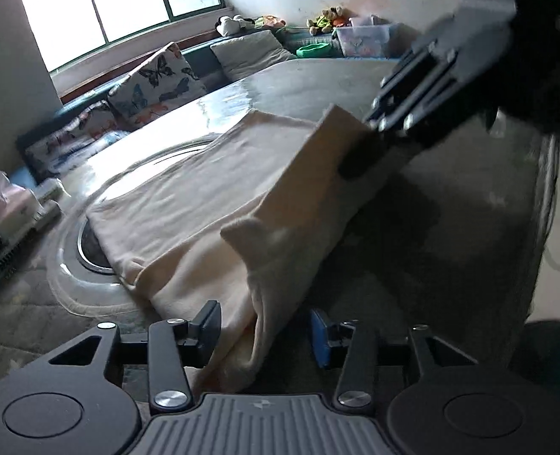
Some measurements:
(1) what depth is pixel column 493, row 273 at
Solution: 6.7 inches
(2) From the camera's point of view, which is nearer: pixel column 126, row 24 or pixel column 401, row 256?
Solution: Pixel column 401, row 256
(3) What distance is pixel column 167, row 358 from the camera at?
Solution: 3.0 inches
(4) Could you estimate how far pixel column 294, row 32 is from the camera?
Solution: 96.2 inches
(5) Where along the depth axis is pixel column 333, row 338, counting from the camera?
Solution: 4.1 inches
(6) How far off is pixel column 333, row 338 from pixel column 126, row 24?
Solution: 129.4 inches
(7) Looking at this photo, what's the depth of pixel column 220, row 56?
Solution: 85.2 inches
